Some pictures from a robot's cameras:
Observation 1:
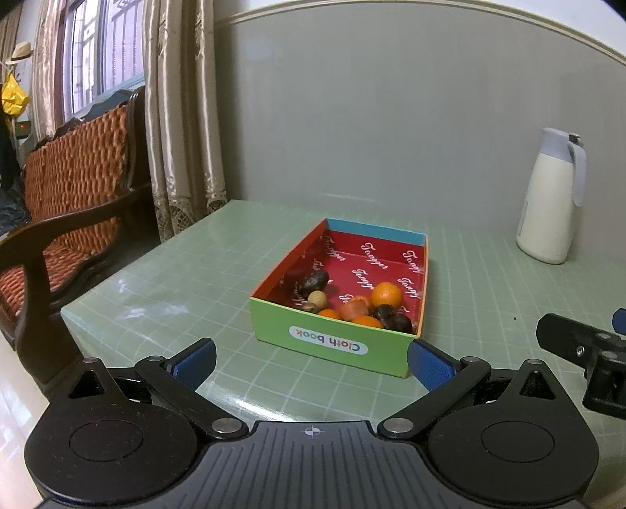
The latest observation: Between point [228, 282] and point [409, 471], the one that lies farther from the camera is point [228, 282].
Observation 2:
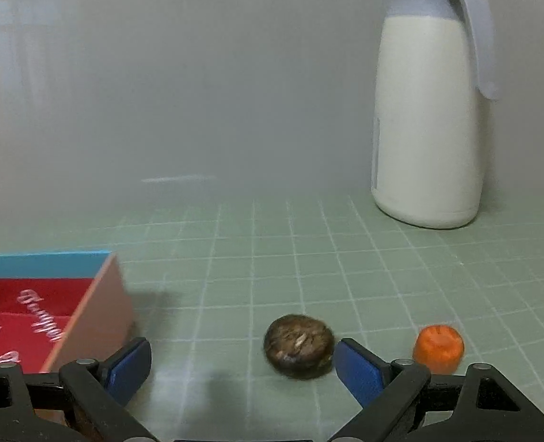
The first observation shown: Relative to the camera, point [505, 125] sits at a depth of 477 millimeters.
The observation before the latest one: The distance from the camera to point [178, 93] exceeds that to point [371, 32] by 108 millimeters.
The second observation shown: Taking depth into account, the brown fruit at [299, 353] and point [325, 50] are 352 millimeters apart.
